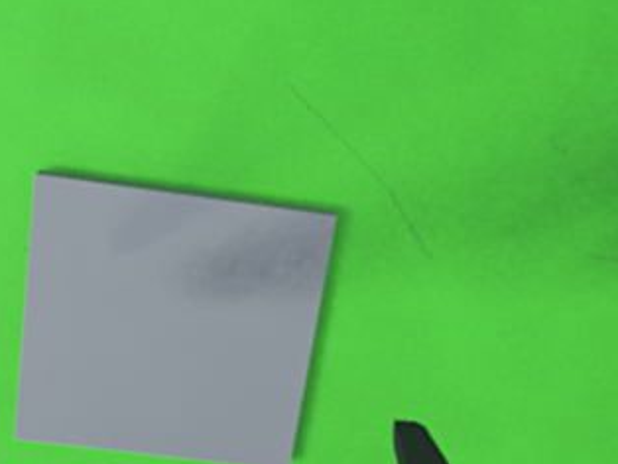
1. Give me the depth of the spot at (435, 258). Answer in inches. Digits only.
5.6
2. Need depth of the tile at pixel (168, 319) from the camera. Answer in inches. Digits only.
5.5
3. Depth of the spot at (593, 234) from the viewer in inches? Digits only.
5.7
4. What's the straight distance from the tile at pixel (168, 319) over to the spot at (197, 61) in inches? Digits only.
1.8
